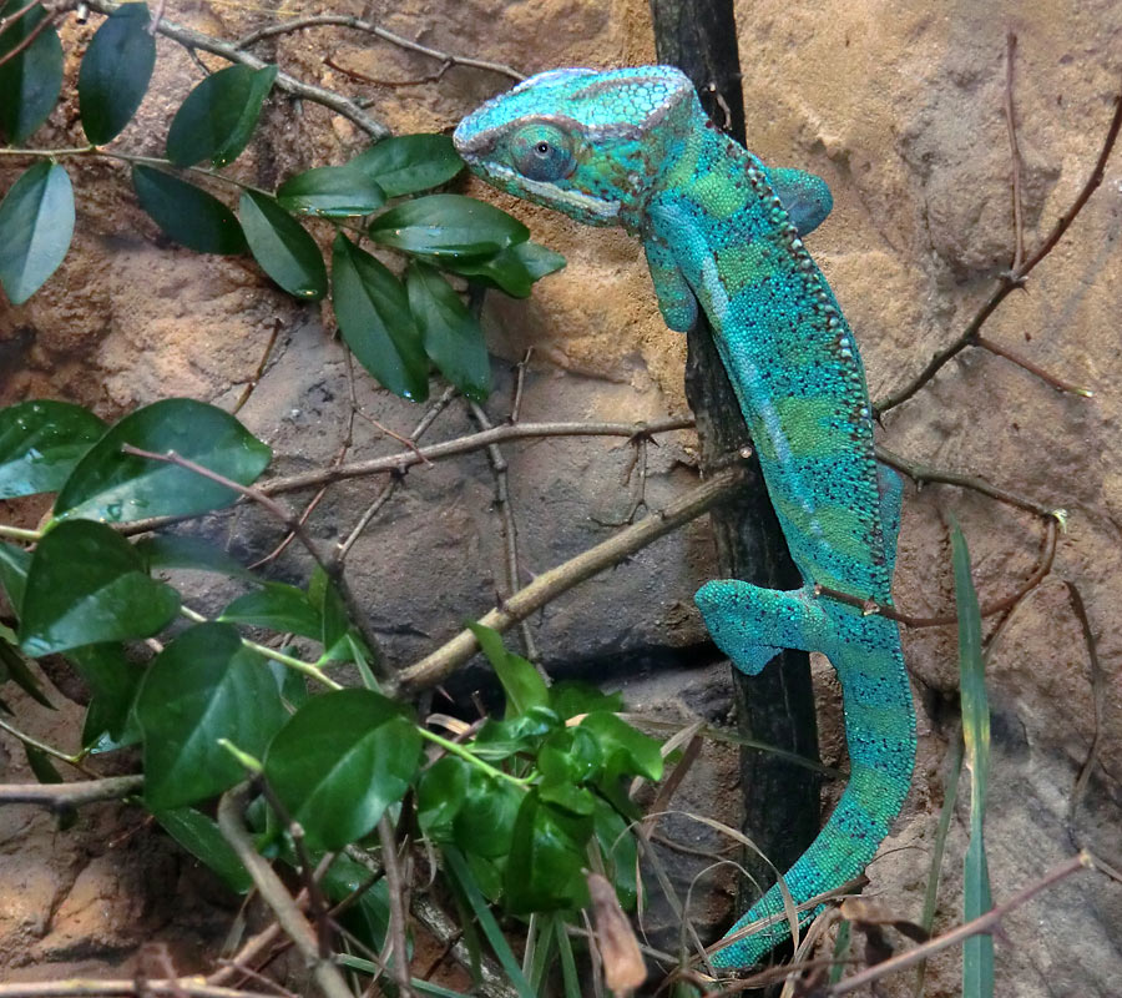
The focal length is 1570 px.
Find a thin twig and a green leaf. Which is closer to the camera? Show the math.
Thin twig: at (569, 578), depth ≈ 35.7 cm
Green leaf: at (157, 478), depth ≈ 31.4 cm
Depths: 31.4 < 35.7
Closer: green leaf
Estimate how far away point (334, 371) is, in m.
0.48
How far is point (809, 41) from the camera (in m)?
0.44
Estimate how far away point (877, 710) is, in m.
0.41
